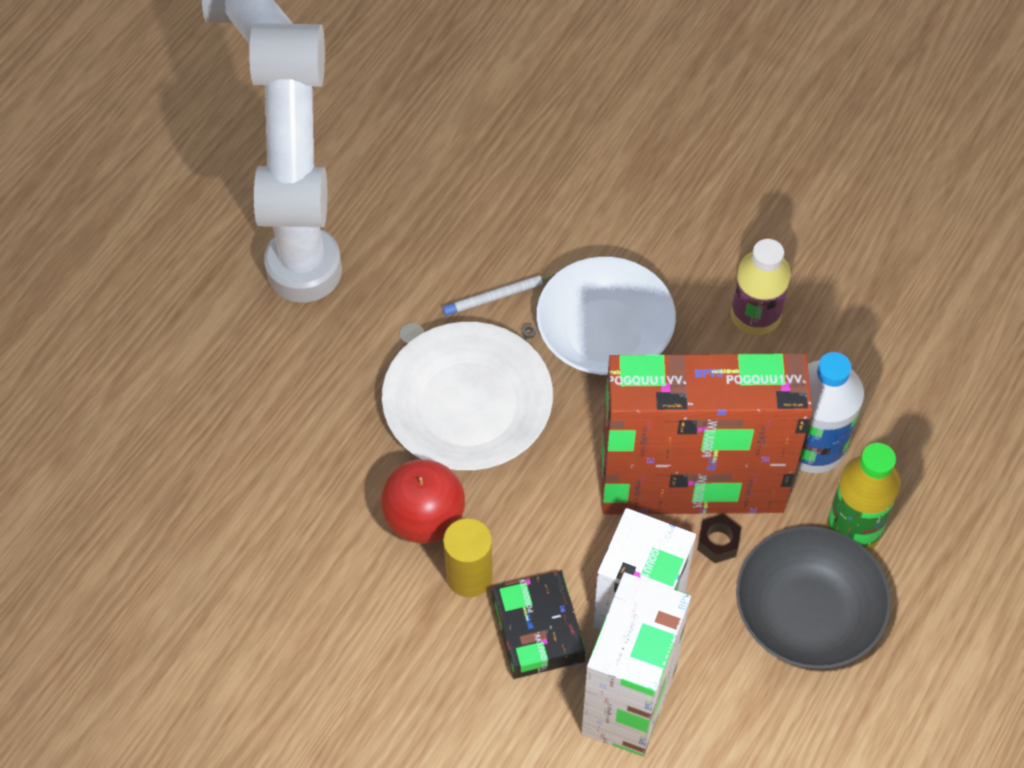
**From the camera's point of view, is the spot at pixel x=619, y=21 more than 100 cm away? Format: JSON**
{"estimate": true}

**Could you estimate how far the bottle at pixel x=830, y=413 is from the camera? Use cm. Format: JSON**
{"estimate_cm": 178}

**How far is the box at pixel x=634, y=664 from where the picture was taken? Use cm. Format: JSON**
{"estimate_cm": 159}

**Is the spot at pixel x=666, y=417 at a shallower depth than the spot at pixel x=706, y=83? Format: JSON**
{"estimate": true}

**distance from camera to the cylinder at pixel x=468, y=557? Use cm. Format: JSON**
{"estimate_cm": 174}

